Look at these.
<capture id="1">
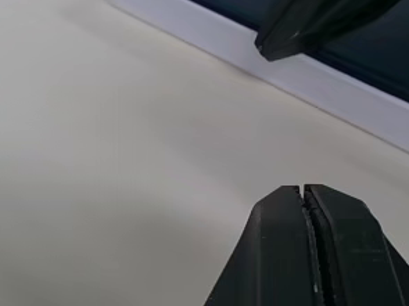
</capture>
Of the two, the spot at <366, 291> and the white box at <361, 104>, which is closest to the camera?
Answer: the spot at <366, 291>
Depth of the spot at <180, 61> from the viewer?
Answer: about 0.225 metres
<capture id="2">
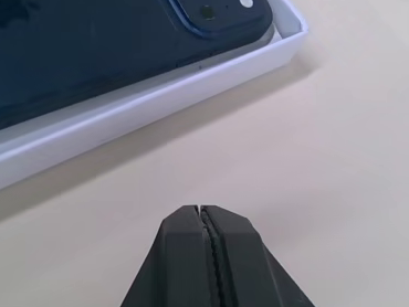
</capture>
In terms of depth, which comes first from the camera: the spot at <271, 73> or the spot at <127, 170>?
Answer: the spot at <127, 170>
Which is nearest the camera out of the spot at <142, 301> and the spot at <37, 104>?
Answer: the spot at <142, 301>
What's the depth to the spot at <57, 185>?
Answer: about 0.161 metres
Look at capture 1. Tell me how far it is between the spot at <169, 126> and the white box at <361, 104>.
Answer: about 0.069 metres
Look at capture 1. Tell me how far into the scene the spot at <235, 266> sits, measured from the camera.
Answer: about 0.073 metres
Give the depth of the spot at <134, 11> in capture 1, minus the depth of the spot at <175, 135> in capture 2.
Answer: 0.051 metres
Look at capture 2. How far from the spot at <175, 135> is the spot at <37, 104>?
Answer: about 0.060 metres
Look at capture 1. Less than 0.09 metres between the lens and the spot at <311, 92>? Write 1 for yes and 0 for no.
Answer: 0
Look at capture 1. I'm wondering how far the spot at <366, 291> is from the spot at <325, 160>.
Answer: about 0.131 metres
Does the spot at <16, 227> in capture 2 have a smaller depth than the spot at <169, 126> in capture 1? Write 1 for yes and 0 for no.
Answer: 1
